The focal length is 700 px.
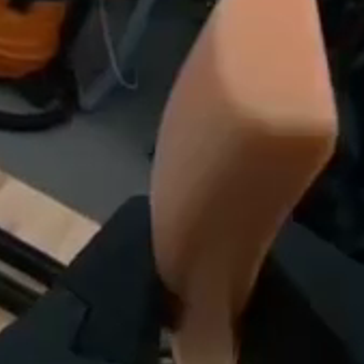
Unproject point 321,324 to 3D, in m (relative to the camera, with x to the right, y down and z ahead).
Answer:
(0.013, 0.014, 0.070)

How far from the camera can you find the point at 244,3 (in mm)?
73

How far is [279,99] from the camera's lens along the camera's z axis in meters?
0.066

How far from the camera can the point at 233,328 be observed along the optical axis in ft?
0.297

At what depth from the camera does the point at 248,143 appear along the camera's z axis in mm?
67

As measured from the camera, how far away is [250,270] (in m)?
0.082

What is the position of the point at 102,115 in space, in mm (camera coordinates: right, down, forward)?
(-333, -280, 2877)

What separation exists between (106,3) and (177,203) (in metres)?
3.582

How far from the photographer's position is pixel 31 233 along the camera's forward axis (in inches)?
29.20

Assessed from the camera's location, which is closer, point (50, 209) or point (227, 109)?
point (227, 109)

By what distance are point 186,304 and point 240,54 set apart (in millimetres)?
32

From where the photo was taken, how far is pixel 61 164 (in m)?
2.449

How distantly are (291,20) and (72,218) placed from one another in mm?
738

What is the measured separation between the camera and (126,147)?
9.016 feet

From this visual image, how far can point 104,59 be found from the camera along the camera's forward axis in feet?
10.354

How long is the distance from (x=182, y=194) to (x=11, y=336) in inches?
0.92

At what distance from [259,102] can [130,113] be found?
2962 mm

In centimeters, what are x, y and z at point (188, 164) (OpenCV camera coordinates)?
(0.1, -0.2, 7.5)
